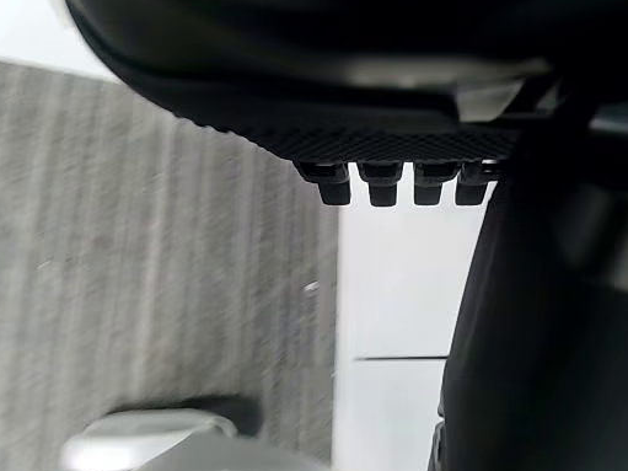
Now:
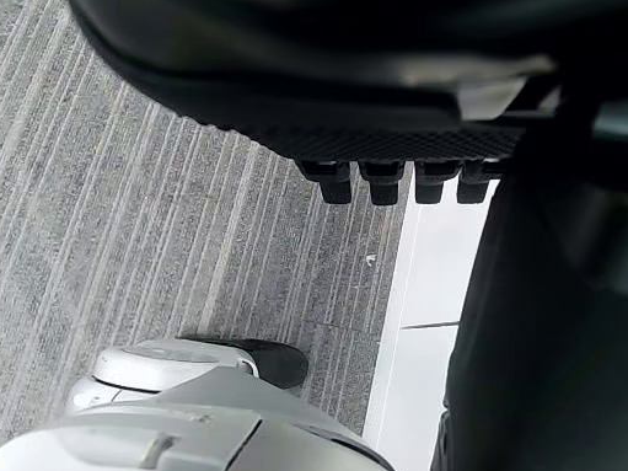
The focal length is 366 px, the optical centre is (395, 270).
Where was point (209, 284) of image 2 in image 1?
[133, 346]
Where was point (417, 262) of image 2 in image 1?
[357, 286]
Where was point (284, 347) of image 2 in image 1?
[231, 398]
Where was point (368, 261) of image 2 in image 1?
[309, 290]
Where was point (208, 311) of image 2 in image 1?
[137, 376]
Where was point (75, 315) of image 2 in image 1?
out of view
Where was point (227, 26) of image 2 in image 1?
on the gripper
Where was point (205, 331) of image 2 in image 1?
[137, 399]
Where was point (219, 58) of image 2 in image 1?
on the gripper
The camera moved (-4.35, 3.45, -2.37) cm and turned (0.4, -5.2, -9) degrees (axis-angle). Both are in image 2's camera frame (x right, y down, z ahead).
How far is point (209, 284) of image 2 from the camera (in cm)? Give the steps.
Match in image 1: (133, 346)
Lens distortion: small
Without the rotation = (133, 346) rotated by (-0.4, 5.2, 9) degrees = (172, 307)
Disparity in x = 172 - 209 = -37 px
Pixels from centre = 172 - 395 = -223 px
Depth = (focal length * move right - pixels from centre * move ahead) / disparity = (366 * (-4.35) - (-223) * (-2.37)) / (-37) = (-1592.1 - 528.51) / (-37) = -2120.61 / (-37) = 57.3 cm
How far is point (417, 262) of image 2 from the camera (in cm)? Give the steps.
Match in image 1: (357, 286)
Lens distortion: small
Without the rotation = (357, 286) rotated by (-0.4, 5.2, 9) degrees = (388, 285)
Disparity in x = 388 - 417 = -29 px
Pixels from centre = 388 - 395 = -7 px
Depth = (focal length * move right - pixels from centre * move ahead) / disparity = (366 * (-4.35) - (-7) * (-2.37)) / (-29) = (-1592.1 - 16.59) / (-29) = -1608.69 / (-29) = 55.5 cm
